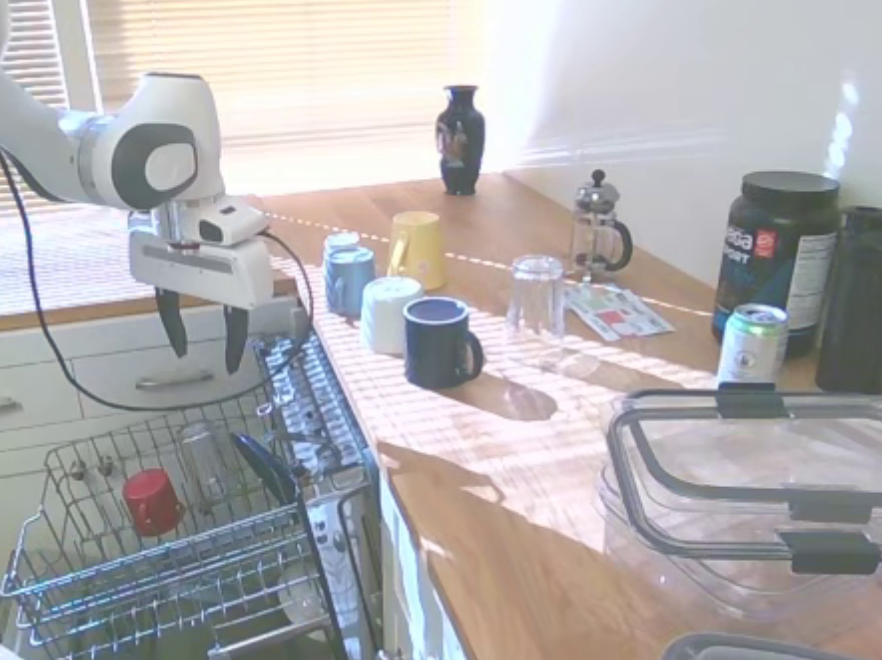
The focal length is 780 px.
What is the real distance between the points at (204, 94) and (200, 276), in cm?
20.5
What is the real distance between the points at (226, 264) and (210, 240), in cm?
3.8
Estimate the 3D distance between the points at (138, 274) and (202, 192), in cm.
16.9
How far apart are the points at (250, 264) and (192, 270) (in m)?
0.088
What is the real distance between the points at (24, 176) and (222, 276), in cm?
23.2
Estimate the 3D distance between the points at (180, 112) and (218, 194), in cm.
10.4
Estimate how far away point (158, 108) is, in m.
0.793
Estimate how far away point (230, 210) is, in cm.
87.5
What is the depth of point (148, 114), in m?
0.783
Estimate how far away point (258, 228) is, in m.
0.877
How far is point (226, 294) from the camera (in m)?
0.895
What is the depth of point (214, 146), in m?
0.856
